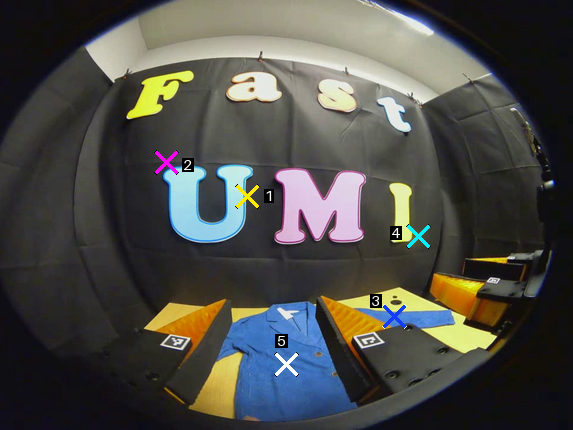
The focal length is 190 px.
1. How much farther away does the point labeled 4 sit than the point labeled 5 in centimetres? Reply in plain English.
My estimate is 47.6 centimeters.
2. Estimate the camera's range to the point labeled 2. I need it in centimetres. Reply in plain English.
Looks like 61.9 centimeters.
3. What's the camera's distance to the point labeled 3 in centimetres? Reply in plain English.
51.2 centimeters from the camera.
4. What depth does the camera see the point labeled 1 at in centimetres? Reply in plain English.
About 68.8 centimeters from the camera.
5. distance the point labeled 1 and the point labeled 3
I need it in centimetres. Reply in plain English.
Just about 74.7 centimeters.
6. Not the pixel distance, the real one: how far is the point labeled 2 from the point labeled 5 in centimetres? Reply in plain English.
About 87.4 centimeters.
